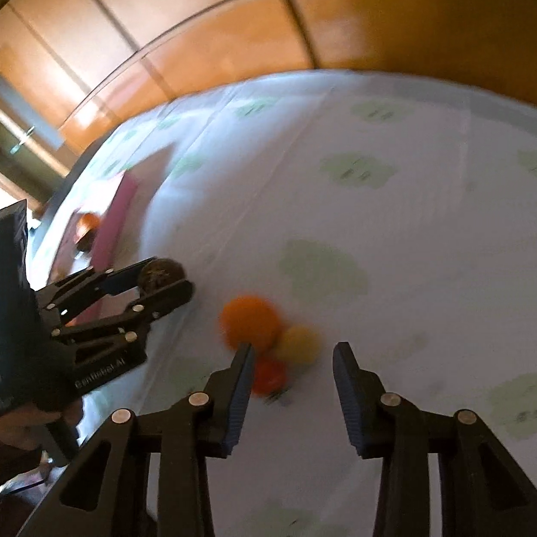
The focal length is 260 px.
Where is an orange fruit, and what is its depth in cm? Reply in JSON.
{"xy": [247, 319], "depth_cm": 15.2}
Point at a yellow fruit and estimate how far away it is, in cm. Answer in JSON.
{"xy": [298, 344], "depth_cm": 15.1}
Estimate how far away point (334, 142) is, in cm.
23.0
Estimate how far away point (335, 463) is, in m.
0.132
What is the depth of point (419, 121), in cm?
20.9
